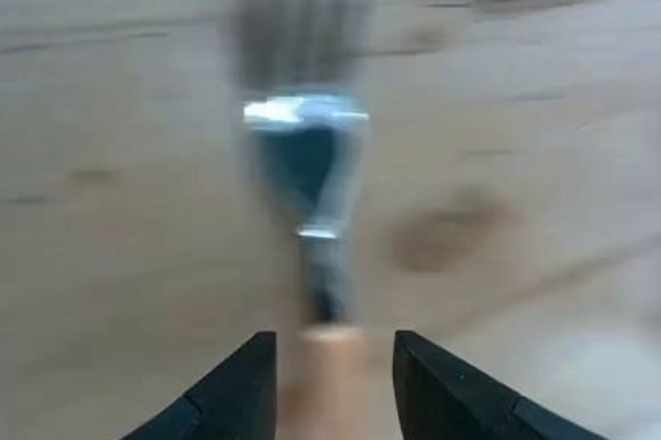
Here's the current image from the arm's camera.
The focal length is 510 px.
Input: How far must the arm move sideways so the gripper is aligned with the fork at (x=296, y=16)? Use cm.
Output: Left: 1.0 centimetres
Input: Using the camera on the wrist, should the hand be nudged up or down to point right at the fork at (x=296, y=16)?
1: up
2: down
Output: 1
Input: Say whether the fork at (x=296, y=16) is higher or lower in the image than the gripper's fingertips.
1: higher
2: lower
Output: 1
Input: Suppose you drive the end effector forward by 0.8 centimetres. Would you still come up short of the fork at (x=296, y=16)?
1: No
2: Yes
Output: 2
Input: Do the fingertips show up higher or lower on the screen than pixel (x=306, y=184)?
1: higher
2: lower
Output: 2
